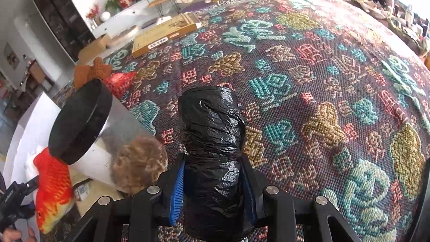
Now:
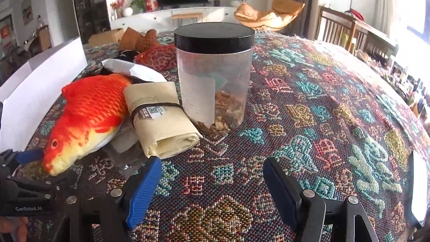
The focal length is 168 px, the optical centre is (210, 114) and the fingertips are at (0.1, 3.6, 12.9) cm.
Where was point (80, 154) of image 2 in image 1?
[56, 220]
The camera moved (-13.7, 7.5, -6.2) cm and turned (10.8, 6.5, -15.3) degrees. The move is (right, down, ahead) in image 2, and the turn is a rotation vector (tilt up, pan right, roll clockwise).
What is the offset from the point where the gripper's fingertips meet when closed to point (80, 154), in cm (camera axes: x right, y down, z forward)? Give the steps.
In image 1: (56, 220)
Lens distortion: too large to triangulate
Depth ≈ 13.8 cm
Right of the camera ≈ -14.0 cm
Down from the camera ≈ 4.3 cm
Offset = (right, down, depth) - fingertips = (-14.0, 4.3, 13.8) - (0.1, 3.6, 12.9) = (-14.1, 0.7, 0.9) cm
Would the fingertips close on that exact spot? no
